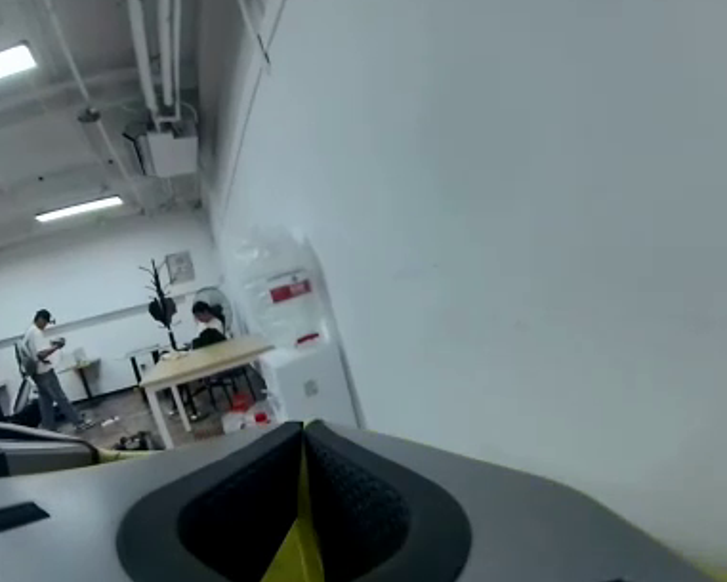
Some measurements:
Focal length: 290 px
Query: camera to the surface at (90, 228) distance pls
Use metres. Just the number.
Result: 3.33
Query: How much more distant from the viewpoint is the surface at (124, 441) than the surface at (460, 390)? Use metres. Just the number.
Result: 1.18
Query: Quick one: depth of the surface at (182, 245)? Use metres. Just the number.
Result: 4.25
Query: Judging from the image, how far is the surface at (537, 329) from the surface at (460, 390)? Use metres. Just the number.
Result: 0.25
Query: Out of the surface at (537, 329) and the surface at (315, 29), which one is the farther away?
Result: surface at (315, 29)
